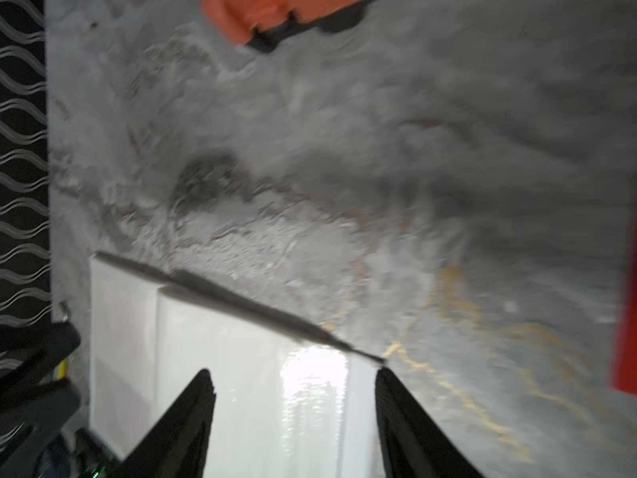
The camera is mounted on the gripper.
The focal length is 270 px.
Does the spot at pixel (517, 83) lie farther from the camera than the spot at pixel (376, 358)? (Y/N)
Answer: N.
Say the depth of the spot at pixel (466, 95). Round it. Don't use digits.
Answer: Fourteen centimetres.
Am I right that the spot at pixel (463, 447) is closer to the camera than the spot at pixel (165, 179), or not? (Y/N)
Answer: Y.
